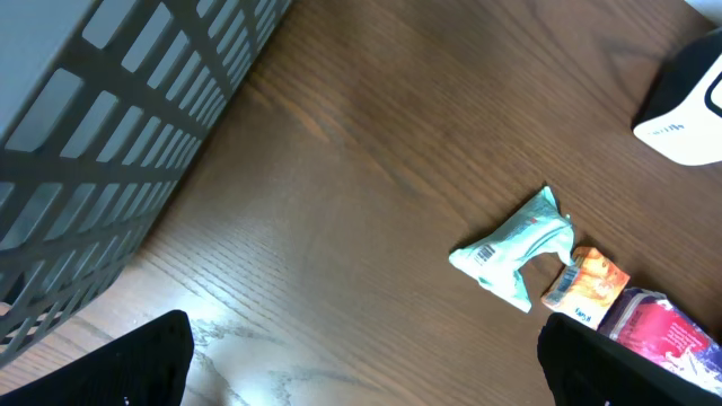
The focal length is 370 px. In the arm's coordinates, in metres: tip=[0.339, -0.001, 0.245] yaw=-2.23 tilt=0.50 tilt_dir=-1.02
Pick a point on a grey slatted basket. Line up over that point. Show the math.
Grey slatted basket: at (102, 140)
Where the gripper would land: (311, 241)
Offset right in the picture ≈ -0.094 m
Offset up in the picture ≈ 0.059 m
Picture right, in the arm's axes = (cos(yaw), sin(yaw)) = (cos(-2.23), sin(-2.23)) = (-0.612, -0.790)
Picture up, in the arm's axes = (-sin(yaw), cos(yaw)) = (0.790, -0.612)
Move = offset right · picture right + offset up · picture up = -0.094 · (-0.612, -0.790) + 0.059 · (0.790, -0.612) = (0.104, 0.038) m
New position = tip + move = (0.339, -0.001) + (0.104, 0.038) = (0.443, 0.037) m
Length of the move = √(0.104² + 0.038²) = 0.111 m
Lined up to begin with (within 0.02 m)? 0.111 ≥ 0.02, so no
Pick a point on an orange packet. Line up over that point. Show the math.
Orange packet: at (588, 287)
Where the gripper would land: (311, 241)
Offset right in the picture ≈ 0.269 m
Offset up in the picture ≈ -0.043 m
Picture right, in the arm's axes = (cos(yaw), sin(yaw)) = (cos(-2.23), sin(-2.23)) = (-0.612, -0.790)
Picture up, in the arm's axes = (-sin(yaw), cos(yaw)) = (0.790, -0.612)
Move = offset right · picture right + offset up · picture up = 0.269 · (-0.612, -0.790) + (-0.043) · (0.790, -0.612) = (-0.199, -0.186) m
New position = tip + move = (0.339, -0.001) + (-0.199, -0.186) = (0.140, -0.187) m
Length of the move = √((-0.199)² + (-0.186)²) = 0.272 m
Lined up to begin with (within 0.02 m)? 0.272 ≥ 0.02, so no
